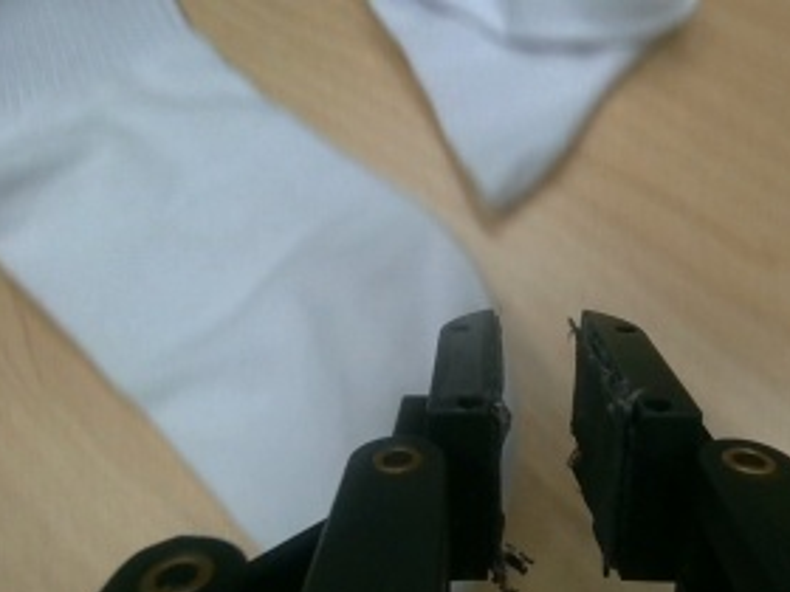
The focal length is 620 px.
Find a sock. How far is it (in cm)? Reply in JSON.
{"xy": [249, 280], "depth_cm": 15.2}
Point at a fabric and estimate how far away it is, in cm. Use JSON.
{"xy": [514, 63], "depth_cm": 17.3}
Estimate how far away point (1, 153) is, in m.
0.168
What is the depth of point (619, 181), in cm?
16.6
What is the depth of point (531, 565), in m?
0.131
